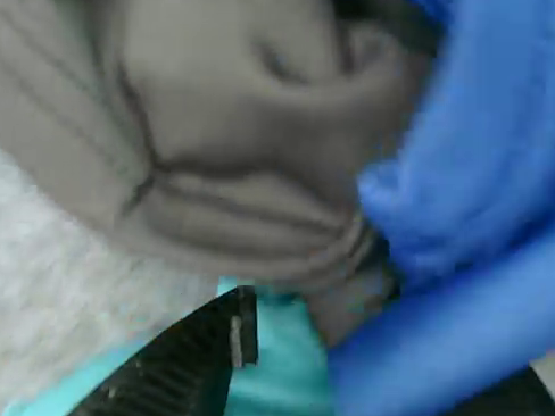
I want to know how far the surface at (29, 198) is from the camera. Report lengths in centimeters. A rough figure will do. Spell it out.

Fifteen centimetres.

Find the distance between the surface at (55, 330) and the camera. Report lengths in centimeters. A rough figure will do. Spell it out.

Fifteen centimetres.

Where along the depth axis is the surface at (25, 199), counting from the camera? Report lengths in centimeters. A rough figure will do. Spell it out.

Fifteen centimetres.

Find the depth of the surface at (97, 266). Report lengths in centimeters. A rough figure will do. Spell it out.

Fifteen centimetres.

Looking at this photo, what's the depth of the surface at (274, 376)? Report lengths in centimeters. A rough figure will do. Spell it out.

Fifteen centimetres.

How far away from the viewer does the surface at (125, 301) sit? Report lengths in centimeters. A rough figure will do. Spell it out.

Fifteen centimetres.

